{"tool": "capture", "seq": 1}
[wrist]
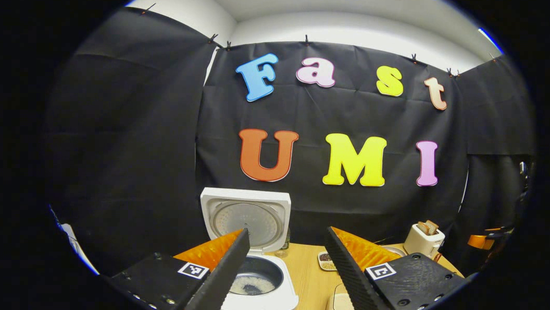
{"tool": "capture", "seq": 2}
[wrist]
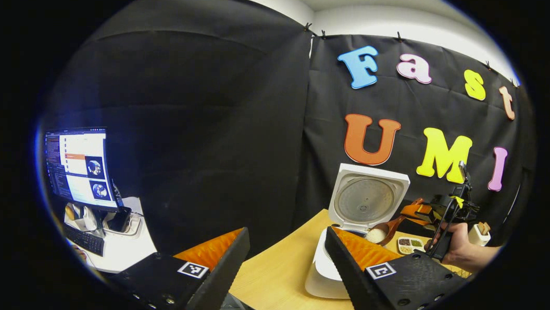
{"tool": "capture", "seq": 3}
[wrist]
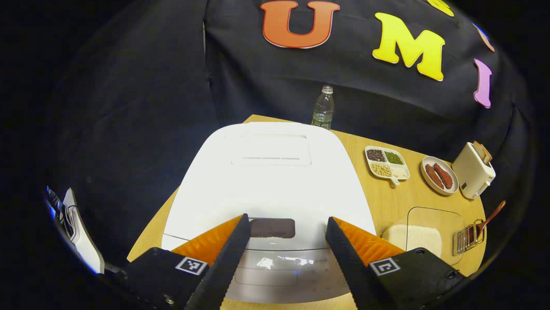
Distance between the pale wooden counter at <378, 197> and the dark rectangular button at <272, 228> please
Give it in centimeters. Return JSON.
{"result_cm": 31.5}

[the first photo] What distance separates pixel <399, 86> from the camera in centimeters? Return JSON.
{"result_cm": 66.4}

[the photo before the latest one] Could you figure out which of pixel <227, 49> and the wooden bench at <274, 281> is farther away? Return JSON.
{"result": "pixel <227, 49>"}

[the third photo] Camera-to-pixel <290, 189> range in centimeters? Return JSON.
{"result_cm": 19.1}

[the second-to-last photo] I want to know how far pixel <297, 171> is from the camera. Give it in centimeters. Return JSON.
{"result_cm": 97.6}

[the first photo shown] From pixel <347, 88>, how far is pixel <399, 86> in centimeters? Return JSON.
{"result_cm": 32.1}

